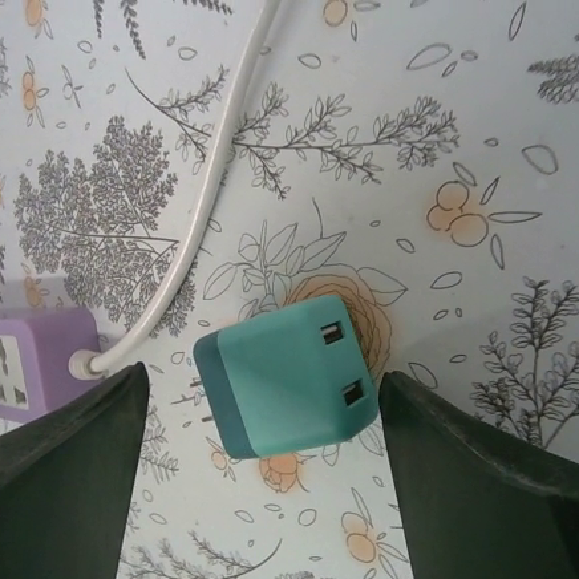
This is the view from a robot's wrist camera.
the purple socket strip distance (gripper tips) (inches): 5.9
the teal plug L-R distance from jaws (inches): right by 0.3
